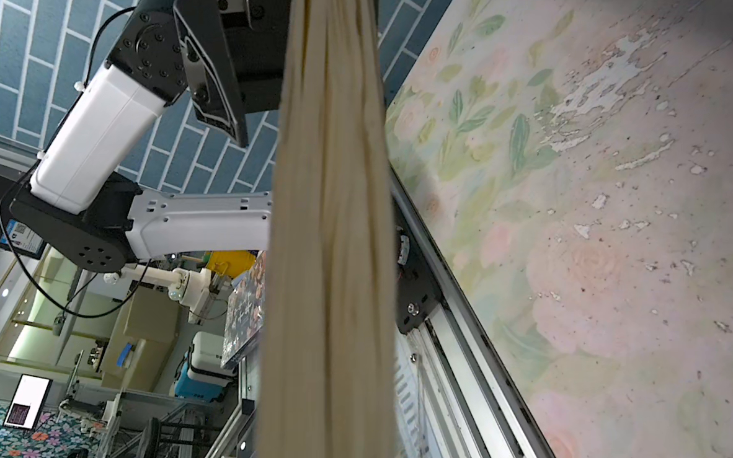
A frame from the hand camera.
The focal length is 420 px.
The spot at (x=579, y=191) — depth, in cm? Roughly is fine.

~37 cm

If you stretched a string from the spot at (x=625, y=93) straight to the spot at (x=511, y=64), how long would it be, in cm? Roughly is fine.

~15 cm

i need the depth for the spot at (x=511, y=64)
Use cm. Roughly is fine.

~49 cm

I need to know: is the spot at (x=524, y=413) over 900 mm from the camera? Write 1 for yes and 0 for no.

0

